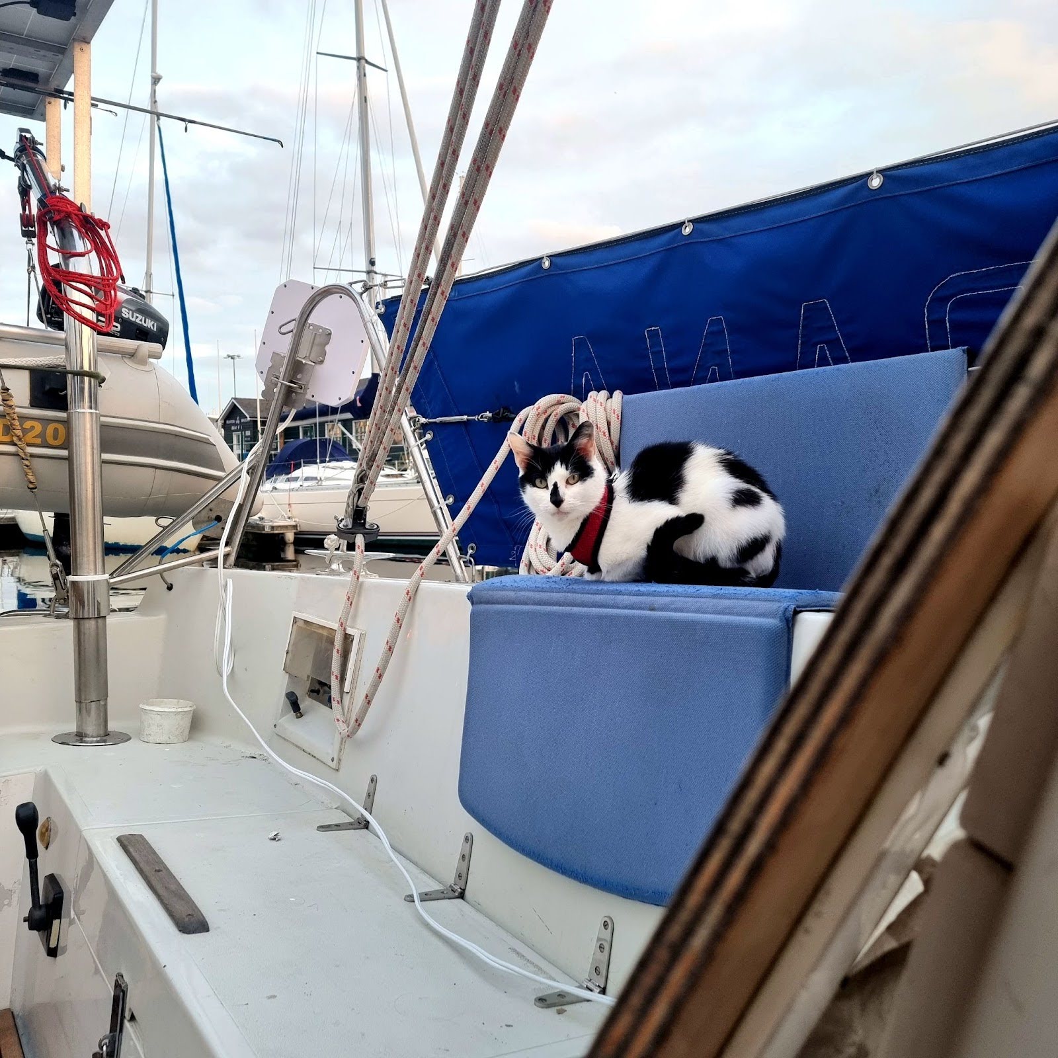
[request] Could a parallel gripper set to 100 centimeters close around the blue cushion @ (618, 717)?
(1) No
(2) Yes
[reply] (2) Yes
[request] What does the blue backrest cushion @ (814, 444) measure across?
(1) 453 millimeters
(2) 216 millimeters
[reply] (1) 453 millimeters
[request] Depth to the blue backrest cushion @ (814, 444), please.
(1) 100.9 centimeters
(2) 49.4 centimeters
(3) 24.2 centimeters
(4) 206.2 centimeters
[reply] (4) 206.2 centimeters
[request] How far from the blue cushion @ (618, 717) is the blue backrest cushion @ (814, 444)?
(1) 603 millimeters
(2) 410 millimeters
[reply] (1) 603 millimeters
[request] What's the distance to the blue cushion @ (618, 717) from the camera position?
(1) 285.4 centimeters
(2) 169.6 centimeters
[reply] (2) 169.6 centimeters
